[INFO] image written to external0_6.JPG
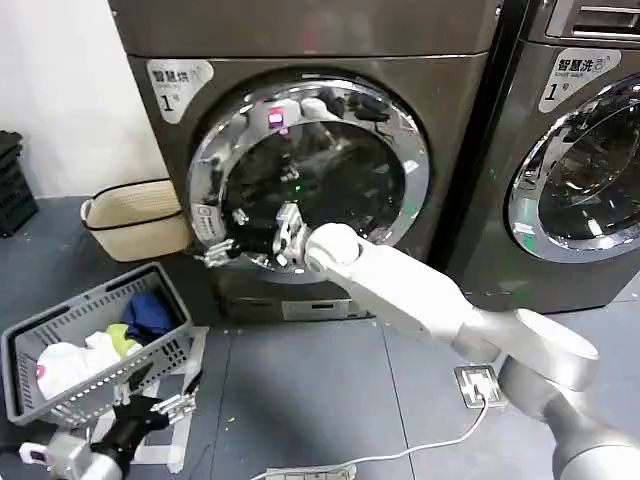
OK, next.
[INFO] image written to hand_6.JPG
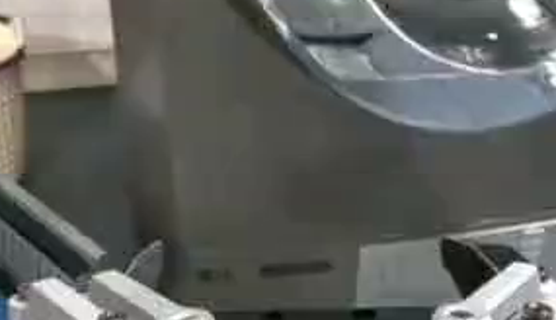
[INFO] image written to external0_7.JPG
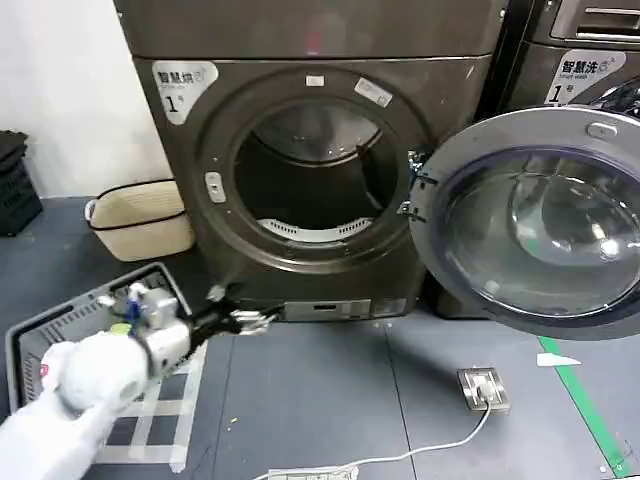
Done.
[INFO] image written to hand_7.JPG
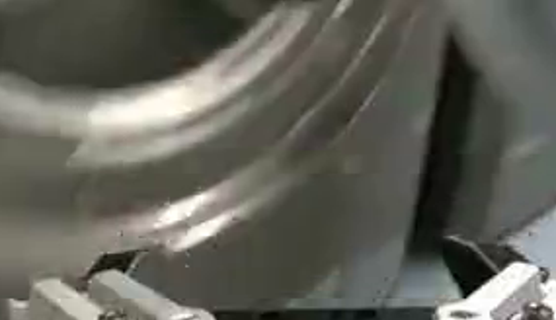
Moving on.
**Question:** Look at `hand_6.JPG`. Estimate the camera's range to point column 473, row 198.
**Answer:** 683 millimeters

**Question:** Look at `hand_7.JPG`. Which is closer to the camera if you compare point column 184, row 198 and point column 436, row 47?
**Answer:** point column 184, row 198

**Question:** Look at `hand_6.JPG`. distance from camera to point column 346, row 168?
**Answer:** 630 millimeters

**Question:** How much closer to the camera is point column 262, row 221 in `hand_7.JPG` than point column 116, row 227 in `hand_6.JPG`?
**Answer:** 338 millimeters

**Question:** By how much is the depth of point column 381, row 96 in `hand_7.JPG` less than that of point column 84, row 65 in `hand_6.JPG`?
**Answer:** 825 millimeters

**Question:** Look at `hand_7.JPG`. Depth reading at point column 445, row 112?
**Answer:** 835 millimeters

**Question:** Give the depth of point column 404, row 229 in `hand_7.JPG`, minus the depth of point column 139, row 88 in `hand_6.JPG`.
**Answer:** 205 millimeters

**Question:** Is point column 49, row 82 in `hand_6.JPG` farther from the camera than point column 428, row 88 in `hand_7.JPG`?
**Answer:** yes

